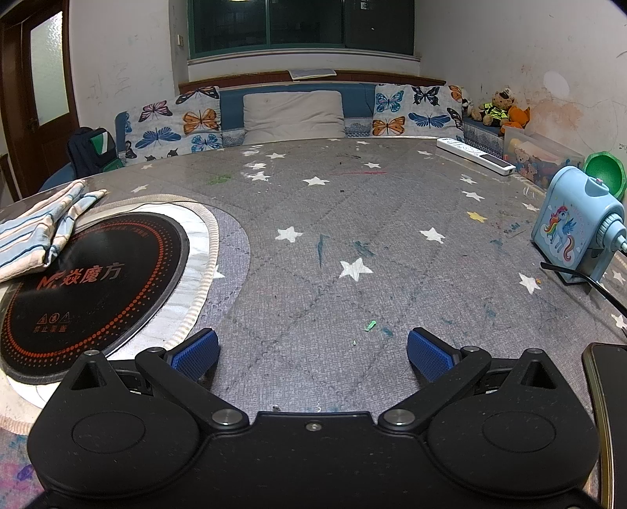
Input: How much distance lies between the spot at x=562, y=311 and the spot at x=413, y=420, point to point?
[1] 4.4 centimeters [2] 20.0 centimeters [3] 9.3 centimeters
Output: [2]
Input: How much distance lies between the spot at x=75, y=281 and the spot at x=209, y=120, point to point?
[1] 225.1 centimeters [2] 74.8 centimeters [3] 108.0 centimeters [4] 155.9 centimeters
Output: [4]
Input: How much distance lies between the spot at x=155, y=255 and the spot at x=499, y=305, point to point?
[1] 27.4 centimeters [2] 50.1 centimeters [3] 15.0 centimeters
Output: [1]
